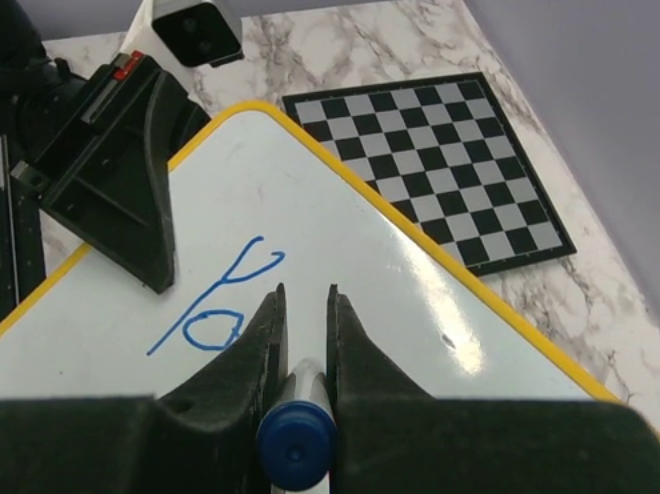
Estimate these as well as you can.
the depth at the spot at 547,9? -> 74.0 cm
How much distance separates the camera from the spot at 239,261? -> 26.0 cm
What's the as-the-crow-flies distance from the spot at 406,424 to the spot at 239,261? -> 22.8 cm
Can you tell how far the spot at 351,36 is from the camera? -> 82.5 cm
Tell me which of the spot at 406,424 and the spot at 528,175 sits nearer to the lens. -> the spot at 406,424
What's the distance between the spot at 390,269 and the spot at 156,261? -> 11.5 cm
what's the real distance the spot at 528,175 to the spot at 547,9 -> 24.5 cm
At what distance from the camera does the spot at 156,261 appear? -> 26.0 cm
